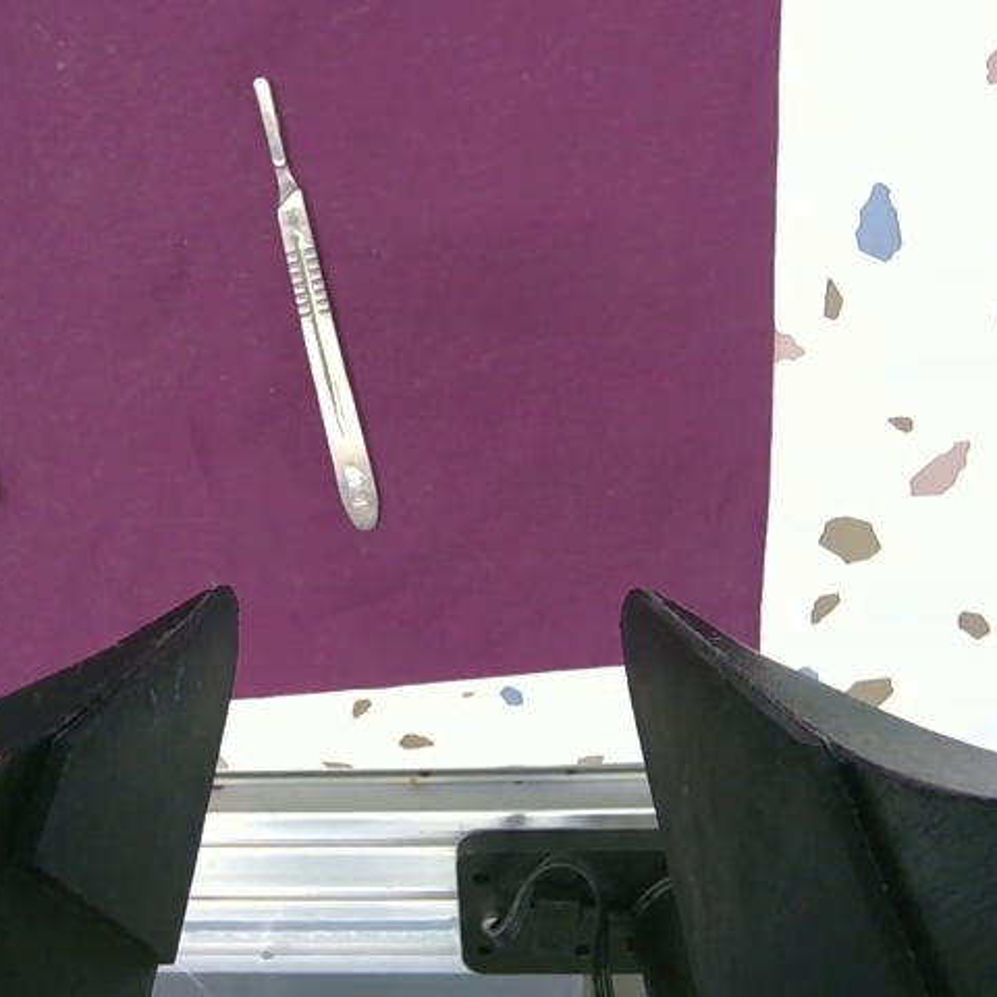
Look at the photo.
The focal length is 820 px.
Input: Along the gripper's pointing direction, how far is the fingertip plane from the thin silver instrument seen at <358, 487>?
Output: 9.6 cm
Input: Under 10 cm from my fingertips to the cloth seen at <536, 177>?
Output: no
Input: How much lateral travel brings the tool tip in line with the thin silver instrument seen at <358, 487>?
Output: left 2.4 cm
